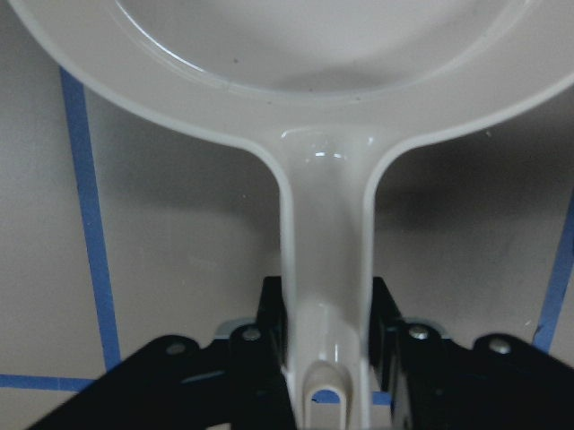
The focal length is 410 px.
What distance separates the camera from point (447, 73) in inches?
6.92

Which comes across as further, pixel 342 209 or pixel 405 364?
pixel 342 209

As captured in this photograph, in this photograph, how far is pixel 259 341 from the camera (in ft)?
0.352

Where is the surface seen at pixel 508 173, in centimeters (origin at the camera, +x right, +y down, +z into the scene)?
(10.3, -1.9, 19.7)

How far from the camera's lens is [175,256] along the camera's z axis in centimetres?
21.6

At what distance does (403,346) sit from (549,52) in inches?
4.77

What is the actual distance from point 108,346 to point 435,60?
0.734 ft

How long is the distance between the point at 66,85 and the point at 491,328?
0.243 m

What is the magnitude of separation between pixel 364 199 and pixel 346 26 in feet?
0.259

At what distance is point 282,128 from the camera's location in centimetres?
15.9

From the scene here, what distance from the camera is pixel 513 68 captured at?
155 mm

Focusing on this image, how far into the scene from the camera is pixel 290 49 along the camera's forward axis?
0.179 meters

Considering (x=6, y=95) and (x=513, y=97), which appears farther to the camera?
(x=6, y=95)

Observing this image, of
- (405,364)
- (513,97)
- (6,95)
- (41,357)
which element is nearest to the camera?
(405,364)

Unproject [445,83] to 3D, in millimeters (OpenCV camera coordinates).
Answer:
(64, -54, 171)

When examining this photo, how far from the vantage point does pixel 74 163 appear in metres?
0.206

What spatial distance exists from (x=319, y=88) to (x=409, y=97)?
0.127 feet

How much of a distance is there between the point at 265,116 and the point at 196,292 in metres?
0.105

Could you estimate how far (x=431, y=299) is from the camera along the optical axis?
8.29 inches

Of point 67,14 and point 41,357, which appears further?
point 41,357

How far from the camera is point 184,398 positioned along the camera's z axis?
93mm

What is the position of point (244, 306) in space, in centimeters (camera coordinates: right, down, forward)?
(-2.5, 4.9, 22.0)

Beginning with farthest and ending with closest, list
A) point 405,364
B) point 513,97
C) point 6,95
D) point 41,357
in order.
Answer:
point 41,357
point 6,95
point 513,97
point 405,364
